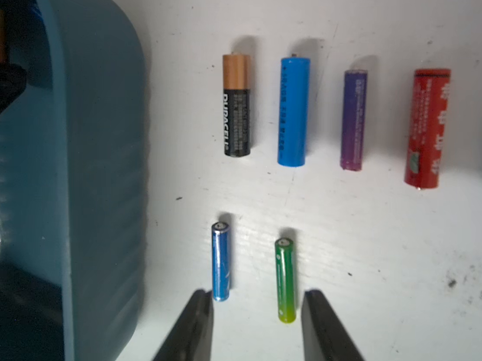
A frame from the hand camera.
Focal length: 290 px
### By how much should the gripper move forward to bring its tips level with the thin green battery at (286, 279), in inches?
1.9 inches

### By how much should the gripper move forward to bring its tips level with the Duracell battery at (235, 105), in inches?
2.9 inches

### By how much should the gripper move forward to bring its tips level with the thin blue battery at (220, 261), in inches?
2.3 inches

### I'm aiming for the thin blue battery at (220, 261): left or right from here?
left

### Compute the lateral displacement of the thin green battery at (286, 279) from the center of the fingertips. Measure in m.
right 0.019 meters

